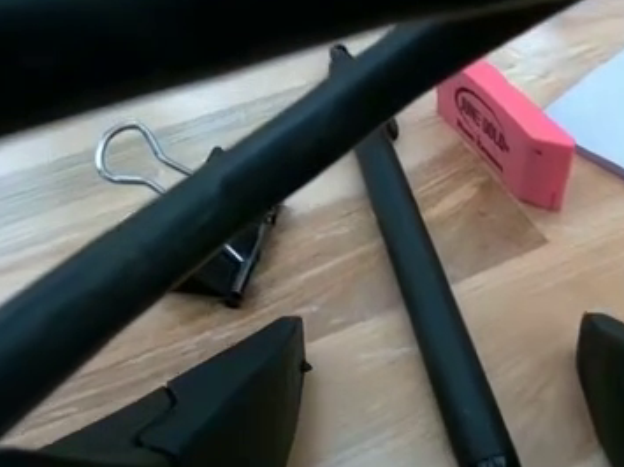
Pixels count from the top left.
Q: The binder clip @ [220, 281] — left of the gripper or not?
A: Yep
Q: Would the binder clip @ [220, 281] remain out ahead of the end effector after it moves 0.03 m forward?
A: Nope
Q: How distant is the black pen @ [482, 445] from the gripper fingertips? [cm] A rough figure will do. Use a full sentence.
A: The black pen @ [482, 445] sits 2 cm from the gripper's fingertips.
